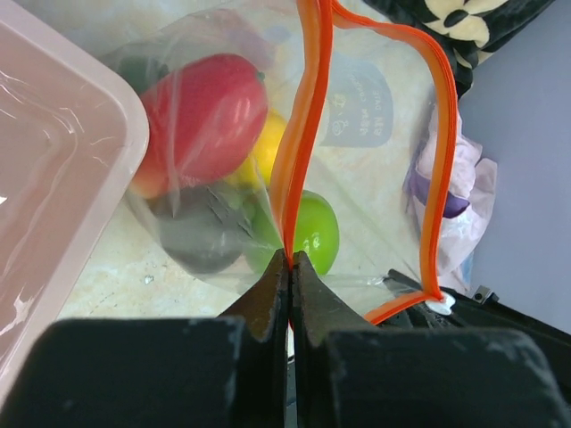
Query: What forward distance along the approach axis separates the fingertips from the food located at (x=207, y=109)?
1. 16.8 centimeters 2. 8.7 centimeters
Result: 2
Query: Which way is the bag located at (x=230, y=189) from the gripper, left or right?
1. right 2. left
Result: 2
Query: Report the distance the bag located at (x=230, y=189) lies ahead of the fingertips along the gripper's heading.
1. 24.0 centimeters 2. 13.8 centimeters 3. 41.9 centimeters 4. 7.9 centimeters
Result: 4
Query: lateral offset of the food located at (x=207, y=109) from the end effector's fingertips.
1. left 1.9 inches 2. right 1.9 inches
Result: 1
